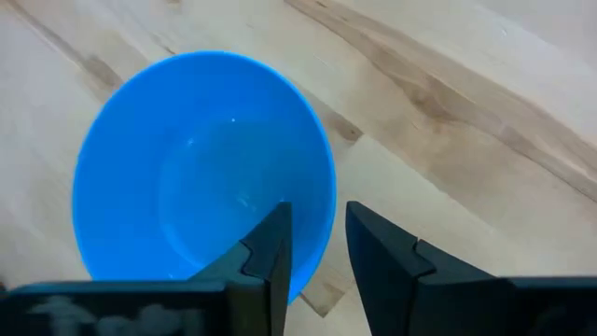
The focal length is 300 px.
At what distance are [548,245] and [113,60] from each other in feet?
0.870

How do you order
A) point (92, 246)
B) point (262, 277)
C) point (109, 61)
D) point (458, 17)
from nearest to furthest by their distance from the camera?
point (262, 277) → point (92, 246) → point (458, 17) → point (109, 61)

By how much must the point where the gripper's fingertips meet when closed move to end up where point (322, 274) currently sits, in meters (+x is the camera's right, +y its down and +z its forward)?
(0.003, 0.037, 0.047)

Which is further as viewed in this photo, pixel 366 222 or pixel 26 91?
pixel 26 91

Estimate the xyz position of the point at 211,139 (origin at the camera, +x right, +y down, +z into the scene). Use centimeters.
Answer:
(-4.8, -1.6, 17.2)

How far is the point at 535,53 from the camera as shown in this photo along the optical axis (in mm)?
146

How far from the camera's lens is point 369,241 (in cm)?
8.3

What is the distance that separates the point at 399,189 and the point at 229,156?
0.304 ft

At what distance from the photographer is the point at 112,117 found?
0.455 feet

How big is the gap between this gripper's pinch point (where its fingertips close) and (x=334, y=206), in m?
0.006

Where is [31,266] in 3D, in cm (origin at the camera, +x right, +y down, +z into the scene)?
(-17.1, 6.4, 19.4)

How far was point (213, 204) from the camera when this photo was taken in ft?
0.557

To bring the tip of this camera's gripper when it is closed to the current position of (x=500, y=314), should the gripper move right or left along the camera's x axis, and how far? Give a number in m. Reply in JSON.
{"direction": "right", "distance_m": 0.016}

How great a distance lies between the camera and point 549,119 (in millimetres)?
142

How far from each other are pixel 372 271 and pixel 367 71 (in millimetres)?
115

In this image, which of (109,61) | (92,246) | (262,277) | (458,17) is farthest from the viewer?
(109,61)

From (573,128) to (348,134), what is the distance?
103mm

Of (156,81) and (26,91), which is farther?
(26,91)

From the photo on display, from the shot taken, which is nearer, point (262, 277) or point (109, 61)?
point (262, 277)

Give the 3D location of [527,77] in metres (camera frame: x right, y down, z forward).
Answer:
(0.112, -0.043, 0.146)

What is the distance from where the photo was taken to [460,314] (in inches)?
1.88

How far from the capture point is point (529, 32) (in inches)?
5.82

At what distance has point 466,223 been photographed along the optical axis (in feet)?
0.475

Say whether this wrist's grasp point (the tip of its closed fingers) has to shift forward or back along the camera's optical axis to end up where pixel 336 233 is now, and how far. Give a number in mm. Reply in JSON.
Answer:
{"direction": "forward", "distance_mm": 48}

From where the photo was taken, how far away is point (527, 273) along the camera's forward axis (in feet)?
0.450

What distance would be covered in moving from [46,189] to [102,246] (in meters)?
0.099
